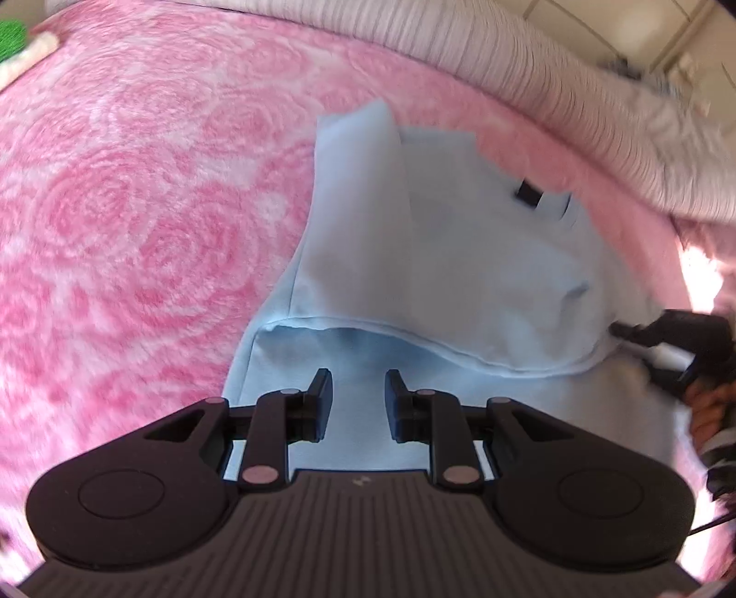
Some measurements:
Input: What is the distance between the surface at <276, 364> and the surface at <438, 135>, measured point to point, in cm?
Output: 30.2 cm
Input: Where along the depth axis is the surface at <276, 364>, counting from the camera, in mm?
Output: 180 mm
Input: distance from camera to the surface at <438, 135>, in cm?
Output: 34.4 cm
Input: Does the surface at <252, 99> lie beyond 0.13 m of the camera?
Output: yes
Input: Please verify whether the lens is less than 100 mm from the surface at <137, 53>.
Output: no
